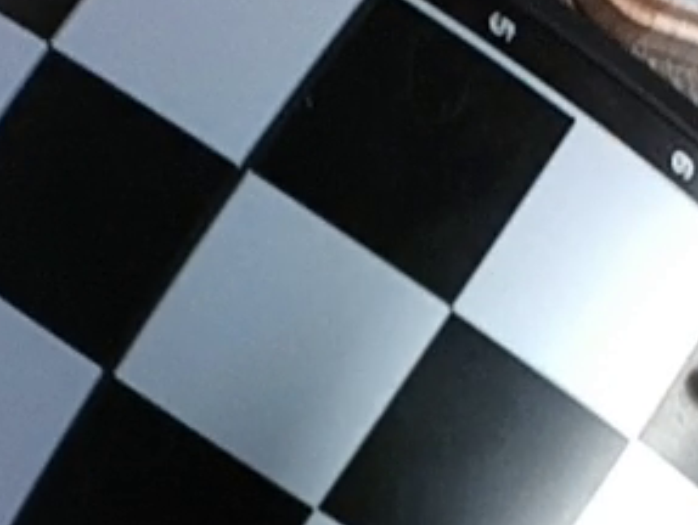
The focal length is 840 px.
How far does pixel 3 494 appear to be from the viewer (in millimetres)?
102

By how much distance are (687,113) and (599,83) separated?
0.047ft

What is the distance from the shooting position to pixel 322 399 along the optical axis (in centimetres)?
10.6

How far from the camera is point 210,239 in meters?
0.11

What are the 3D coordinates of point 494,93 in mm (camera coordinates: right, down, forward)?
(19, -23, 110)

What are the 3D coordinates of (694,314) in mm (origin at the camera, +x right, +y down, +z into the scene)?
(48, 6, 110)

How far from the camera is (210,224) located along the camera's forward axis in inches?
4.18

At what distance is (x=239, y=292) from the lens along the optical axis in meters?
0.11

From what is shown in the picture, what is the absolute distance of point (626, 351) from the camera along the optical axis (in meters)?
0.11

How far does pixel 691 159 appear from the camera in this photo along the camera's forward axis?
0.11 m

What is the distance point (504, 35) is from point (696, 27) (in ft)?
0.11

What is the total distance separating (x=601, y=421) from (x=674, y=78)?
0.06 meters

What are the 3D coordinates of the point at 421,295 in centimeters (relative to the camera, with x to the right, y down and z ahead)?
(0.9, 0.4, 10.8)

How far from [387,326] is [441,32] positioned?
0.04 m

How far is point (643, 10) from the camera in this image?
0.12m

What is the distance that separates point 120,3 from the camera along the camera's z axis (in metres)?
0.11

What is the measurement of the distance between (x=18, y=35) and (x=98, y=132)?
19mm

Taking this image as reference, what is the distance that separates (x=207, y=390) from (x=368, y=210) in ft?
0.10
